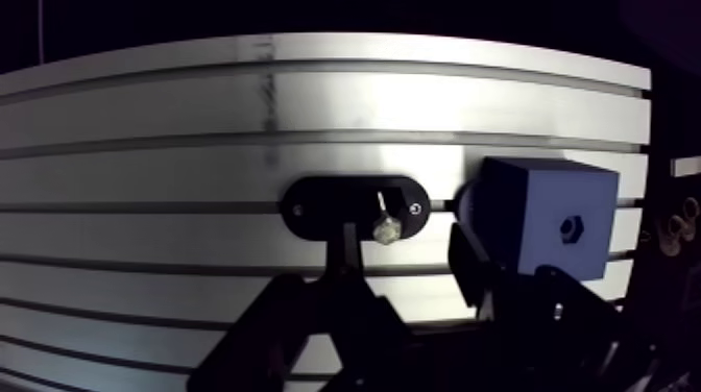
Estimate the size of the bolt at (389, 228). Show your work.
True span ~ 1.7 cm
Opposite edges: (381, 243), (395, 219)
Span in pixels = sqrt((395 - 381)**2 + (243 - 219)**2) = 28 px
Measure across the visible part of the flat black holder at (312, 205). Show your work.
True span ~ 10.6 cm
Opposite edges: (279, 208), (431, 208)
Span in pixels = 431 - 279 = 152 px
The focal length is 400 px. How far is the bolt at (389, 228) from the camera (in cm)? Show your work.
Depth = focal length * true span / span in pixels = 400 * 1.7 / 28 = 24.3 cm
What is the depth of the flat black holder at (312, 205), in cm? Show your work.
Depth = focal length * true span / span in pixels = 400 * 10.6 / 152 = 27.9 cm
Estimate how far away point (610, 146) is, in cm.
28.5
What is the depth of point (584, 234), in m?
0.219
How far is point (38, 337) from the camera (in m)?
0.311
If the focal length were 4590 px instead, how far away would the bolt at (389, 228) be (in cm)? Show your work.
Depth = focal length * true span / span in pixels = 4590 * 1.7 / 28 = 278.7 cm
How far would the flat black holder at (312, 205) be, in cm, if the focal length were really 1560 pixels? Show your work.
Depth = focal length * true span / span in pixels = 1560 * 10.6 / 152 = 108.8 cm
